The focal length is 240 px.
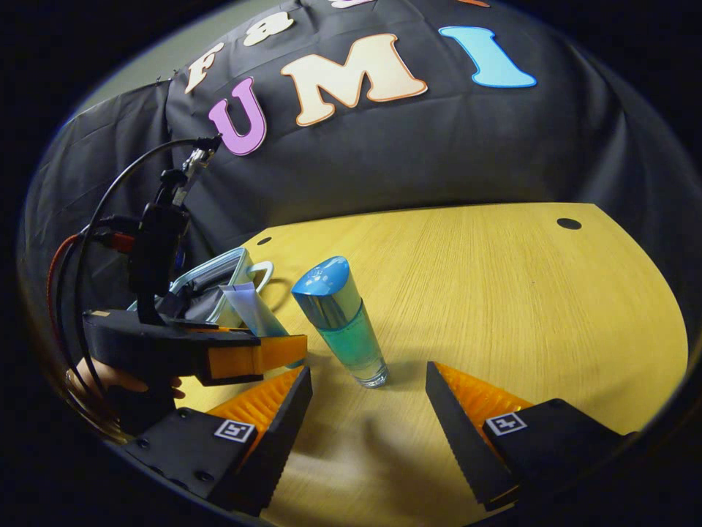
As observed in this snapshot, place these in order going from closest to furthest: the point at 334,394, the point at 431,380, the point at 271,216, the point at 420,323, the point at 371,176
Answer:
the point at 431,380, the point at 334,394, the point at 420,323, the point at 371,176, the point at 271,216

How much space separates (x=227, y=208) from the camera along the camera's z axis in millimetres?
952

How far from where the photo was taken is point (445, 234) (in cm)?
44.7

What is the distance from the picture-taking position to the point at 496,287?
0.270 metres

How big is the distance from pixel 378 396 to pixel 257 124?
0.870m

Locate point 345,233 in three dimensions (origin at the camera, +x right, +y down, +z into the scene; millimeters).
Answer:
(-15, -92, 623)

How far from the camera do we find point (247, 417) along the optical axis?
0.081m

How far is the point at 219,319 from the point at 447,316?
30.9 cm

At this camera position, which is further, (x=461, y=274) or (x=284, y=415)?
(x=461, y=274)

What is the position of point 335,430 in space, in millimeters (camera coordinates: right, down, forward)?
(-19, 179, 172)

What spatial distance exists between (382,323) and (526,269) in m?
0.227

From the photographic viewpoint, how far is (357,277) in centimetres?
41.2

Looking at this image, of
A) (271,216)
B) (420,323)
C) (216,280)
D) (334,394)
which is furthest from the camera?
(271,216)

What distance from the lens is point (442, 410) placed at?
10.2 centimetres

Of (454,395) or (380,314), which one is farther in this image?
(380,314)

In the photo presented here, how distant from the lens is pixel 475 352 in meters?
0.201

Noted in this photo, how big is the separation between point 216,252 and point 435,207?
3.705ft

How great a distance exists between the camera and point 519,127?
0.353 meters

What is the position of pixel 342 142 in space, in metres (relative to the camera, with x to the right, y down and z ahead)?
(-0.029, -0.385, 0.581)

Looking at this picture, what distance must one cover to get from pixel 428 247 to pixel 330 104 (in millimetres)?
522

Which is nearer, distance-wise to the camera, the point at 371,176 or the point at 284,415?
the point at 284,415

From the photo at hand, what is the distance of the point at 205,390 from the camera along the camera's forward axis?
10.21 inches

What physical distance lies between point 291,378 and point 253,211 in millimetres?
918
